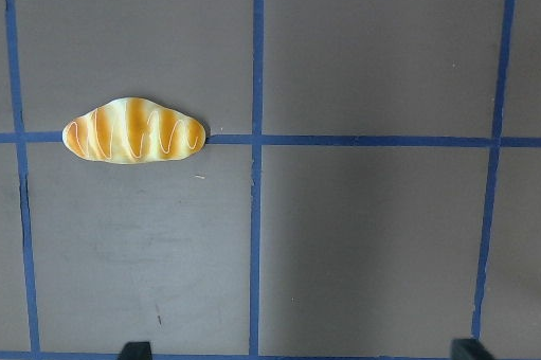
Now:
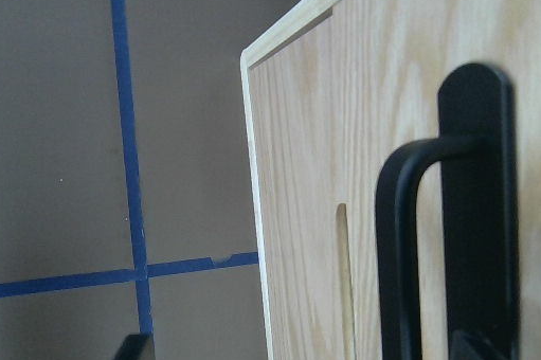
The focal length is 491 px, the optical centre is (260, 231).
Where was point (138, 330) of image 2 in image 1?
[484, 187]
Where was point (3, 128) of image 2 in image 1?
[422, 25]
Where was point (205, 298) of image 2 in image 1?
[539, 169]
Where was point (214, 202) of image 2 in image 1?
out of view
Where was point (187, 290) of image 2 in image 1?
[527, 161]
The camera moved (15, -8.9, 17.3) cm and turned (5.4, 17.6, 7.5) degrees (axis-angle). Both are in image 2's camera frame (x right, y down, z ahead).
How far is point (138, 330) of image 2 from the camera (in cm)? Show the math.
In image 1: (484, 187)
Lens distortion: small
Without the rotation = (484, 187) rotated by (-5.4, -17.6, -7.5) degrees = (315, 218)
Disparity in x = 315 − 138 = 177 px
Pixels from centre = 315 − 260 = 55 px
Depth = (focal length × move right − pixels from centre × move ahead) / disparity = (491 × 15 − 55 × 17.3) / 177 = (7365 − 951.5) / 177 = 6413.5 / 177 = 36.2 cm
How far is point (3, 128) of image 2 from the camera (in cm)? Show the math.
In image 1: (422, 25)
Lens distortion: small
Without the rotation = (422, 25) rotated by (-5.4, -17.6, -7.5) degrees = (240, 77)
Disparity in x = 240 − 3 = 237 px
Pixels from centre = 240 − 260 = -20 px
Depth = (focal length × move right − pixels from centre × move ahead) / disparity = (491 × 15 − (-20) × 17.3) / 237 = (7365 − (-346)) / 237 = 7711 / 237 = 32.5 cm
